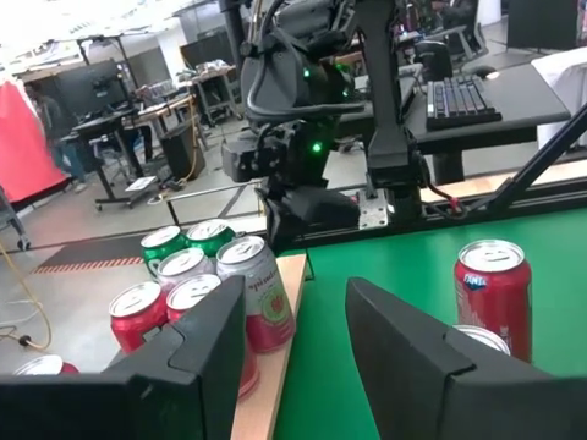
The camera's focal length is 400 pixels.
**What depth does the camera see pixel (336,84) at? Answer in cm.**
Depth: 38.6cm.

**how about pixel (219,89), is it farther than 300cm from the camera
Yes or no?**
yes

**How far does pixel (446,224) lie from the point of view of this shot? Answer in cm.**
69.0cm.

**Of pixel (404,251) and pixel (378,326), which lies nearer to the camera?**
Pixel (378,326).

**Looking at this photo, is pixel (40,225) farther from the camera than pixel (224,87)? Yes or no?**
no

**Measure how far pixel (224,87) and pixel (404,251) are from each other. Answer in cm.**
Straight line: 518.4cm.

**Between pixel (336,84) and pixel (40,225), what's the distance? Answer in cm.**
Just about 491.6cm.

